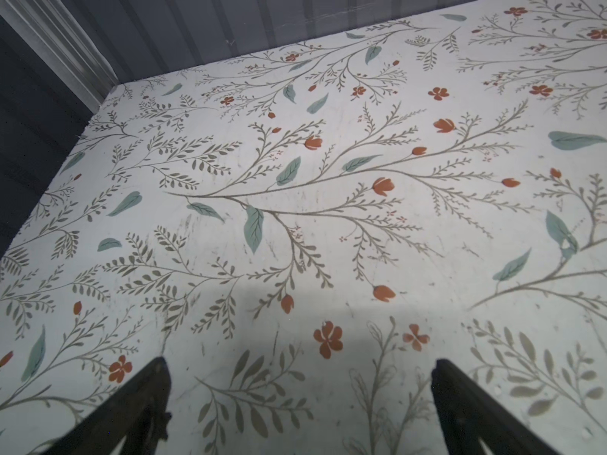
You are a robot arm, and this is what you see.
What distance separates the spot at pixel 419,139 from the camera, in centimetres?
Estimated at 20.0 cm.
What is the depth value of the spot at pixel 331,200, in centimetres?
The camera is 18.7 cm from the spot at pixel 331,200.
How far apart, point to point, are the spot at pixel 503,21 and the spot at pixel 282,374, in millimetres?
About 364 mm.
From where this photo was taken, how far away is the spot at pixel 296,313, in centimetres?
About 15.0 cm from the camera.
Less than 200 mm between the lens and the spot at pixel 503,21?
no
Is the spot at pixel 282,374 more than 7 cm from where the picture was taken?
yes
